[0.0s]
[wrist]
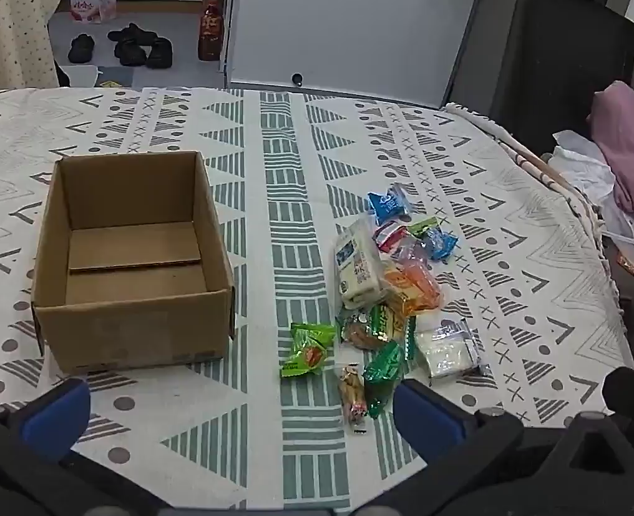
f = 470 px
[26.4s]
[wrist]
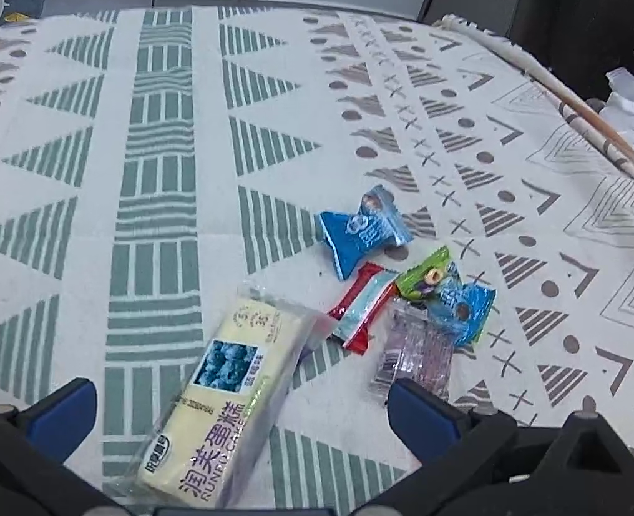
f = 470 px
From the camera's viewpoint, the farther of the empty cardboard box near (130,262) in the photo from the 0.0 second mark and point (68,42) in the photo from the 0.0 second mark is point (68,42) in the photo from the 0.0 second mark.
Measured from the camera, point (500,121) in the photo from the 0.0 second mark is 34.9 inches away.
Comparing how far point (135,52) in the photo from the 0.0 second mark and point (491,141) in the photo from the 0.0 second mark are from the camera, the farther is point (135,52) in the photo from the 0.0 second mark.
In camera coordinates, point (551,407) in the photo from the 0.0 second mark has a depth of 17.1 inches.
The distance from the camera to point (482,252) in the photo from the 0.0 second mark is 23.4 inches.
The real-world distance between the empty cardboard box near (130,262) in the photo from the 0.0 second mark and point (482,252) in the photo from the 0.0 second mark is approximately 17.2 inches.
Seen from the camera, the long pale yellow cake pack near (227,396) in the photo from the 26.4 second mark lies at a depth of 7.9 inches.
